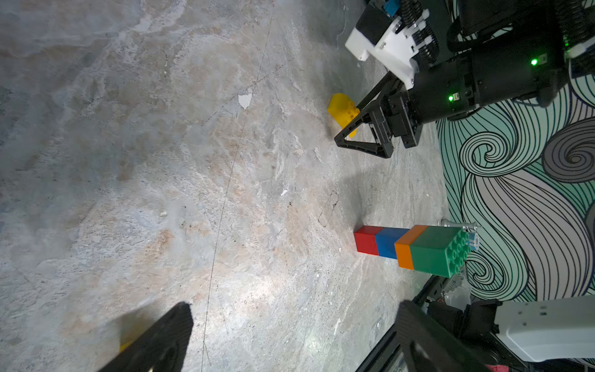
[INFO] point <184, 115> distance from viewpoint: 20.5 centimeters.
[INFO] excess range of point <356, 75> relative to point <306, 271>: 9.2 centimeters.
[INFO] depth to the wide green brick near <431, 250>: 24.0 centimeters.
